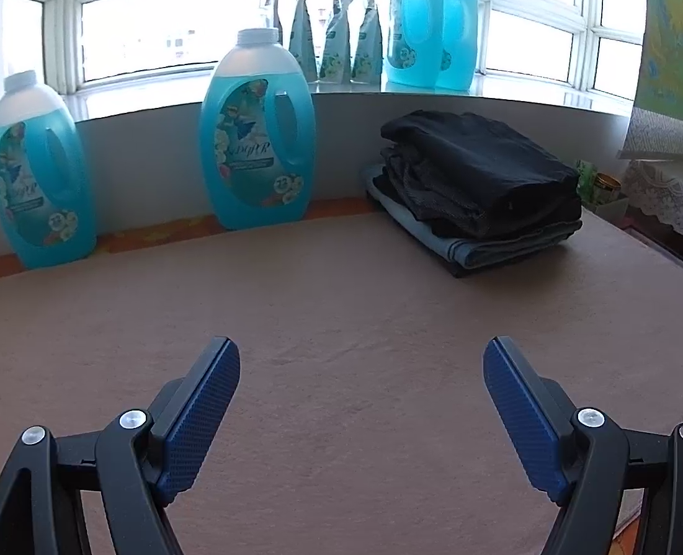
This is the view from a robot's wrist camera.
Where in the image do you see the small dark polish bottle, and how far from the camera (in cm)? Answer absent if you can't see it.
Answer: absent
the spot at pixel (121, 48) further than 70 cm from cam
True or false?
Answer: true
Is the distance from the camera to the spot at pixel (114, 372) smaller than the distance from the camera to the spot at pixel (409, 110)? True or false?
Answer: true
